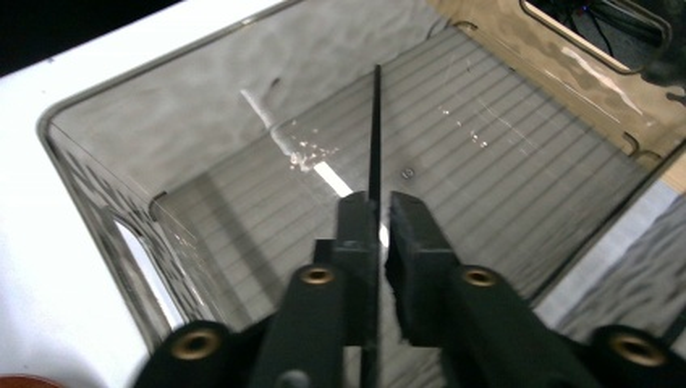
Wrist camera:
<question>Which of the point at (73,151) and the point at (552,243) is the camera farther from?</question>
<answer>the point at (552,243)</answer>
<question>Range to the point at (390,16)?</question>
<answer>21.2 cm</answer>
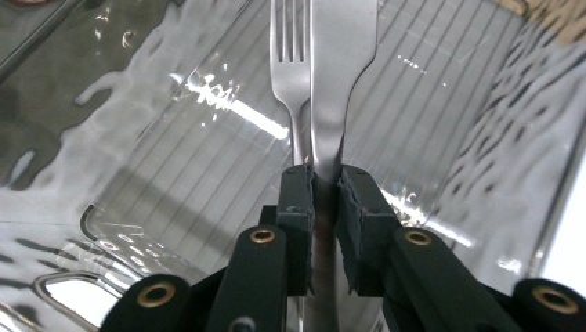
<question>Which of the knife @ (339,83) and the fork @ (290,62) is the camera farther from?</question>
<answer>the fork</answer>
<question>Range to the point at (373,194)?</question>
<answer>8.3 cm</answer>
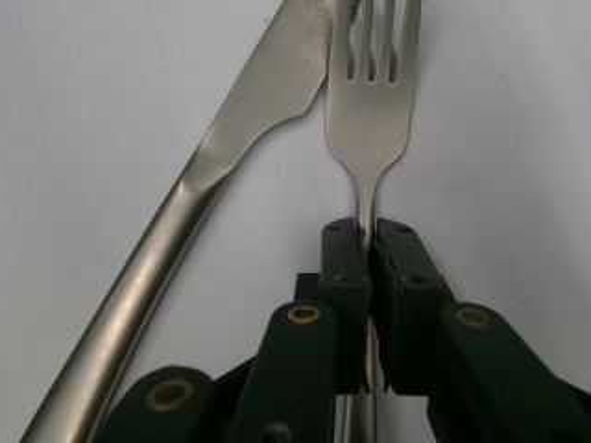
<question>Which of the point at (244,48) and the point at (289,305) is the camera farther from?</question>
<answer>the point at (244,48)</answer>
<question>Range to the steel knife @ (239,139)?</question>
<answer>11.0 cm</answer>
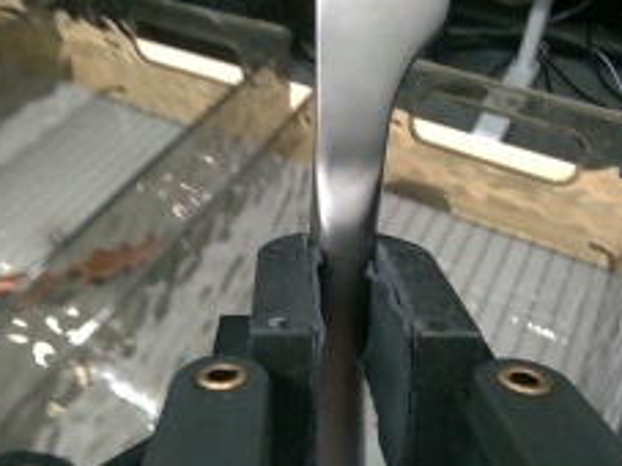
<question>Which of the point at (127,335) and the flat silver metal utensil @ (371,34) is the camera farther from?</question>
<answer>the point at (127,335)</answer>
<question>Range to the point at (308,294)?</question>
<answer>8.4 cm</answer>
